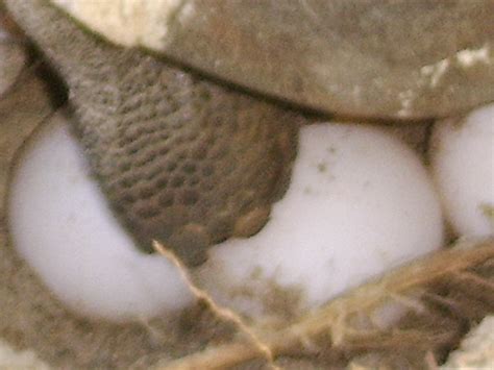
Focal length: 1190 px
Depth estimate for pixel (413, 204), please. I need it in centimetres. ~21.0 centimetres
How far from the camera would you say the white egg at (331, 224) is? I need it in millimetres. ~205 millimetres
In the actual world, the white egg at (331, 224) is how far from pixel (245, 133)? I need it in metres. ~0.022 metres
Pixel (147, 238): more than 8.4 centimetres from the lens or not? Yep
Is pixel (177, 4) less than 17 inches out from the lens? Yep
